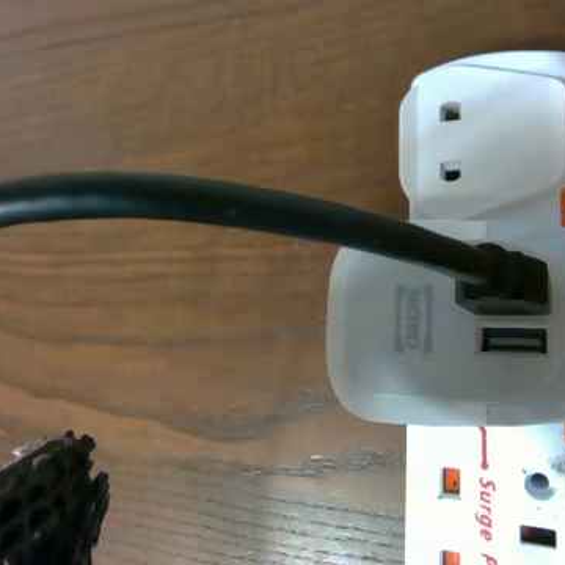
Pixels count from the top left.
Operator: Is the plug @ (433, 363) located at the right of the gripper, in this picture? Yes or no?
Robot: yes
Operator: Ignoring left-right and up-down, how far ahead of the fingers along the gripper's pointing direction is the plug @ (433, 363)?
Robot: approx. 2.5 cm
